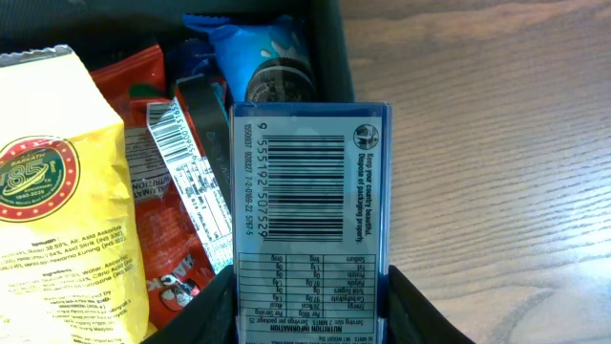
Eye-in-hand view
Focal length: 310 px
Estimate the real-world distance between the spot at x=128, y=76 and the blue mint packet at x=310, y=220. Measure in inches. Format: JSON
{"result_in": 4.1}
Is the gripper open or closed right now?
Closed around a packet
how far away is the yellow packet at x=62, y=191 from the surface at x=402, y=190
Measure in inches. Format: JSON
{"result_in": 6.7}
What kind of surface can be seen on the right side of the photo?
It is a brown surface with a wood-grain look.
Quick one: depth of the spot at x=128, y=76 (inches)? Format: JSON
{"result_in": 5.0}
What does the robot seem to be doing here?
Moving a packet into or out of a box
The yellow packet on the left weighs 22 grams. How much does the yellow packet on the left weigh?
The yellow packet weighs 22 grams.
